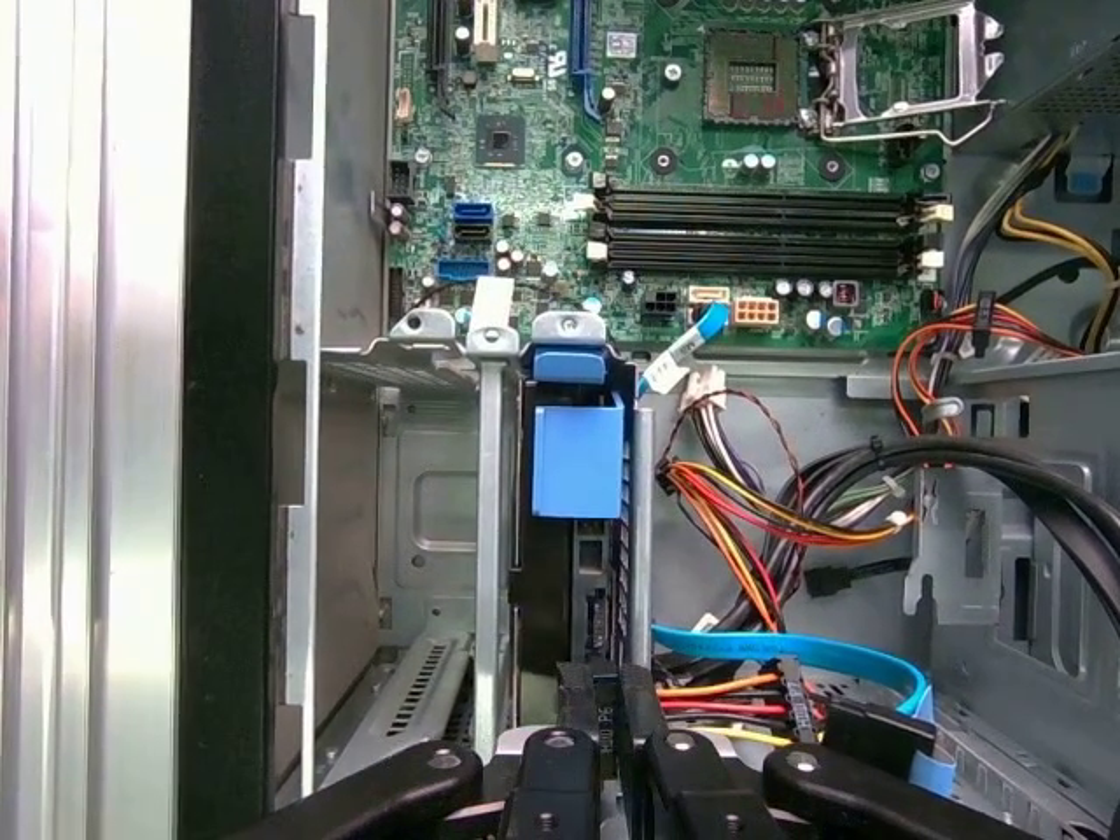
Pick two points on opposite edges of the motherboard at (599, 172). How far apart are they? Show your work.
Actual span ~ 23.8 cm
Opposite edges: (391, 170), (940, 177)
Span in the image = sqrt((940 - 391)**2 + (177 - 170)**2) = 549 px
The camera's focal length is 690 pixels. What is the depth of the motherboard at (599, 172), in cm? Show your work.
Distance = focal length * actual span / span in the image = 690 * 23.8 / 549 = 29.9 cm
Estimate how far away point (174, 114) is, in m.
0.317
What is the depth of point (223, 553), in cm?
14.5
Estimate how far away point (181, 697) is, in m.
0.145
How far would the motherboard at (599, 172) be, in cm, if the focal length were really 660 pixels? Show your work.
Distance = focal length * actual span / span in the image = 660 * 23.8 / 549 = 28.6 cm
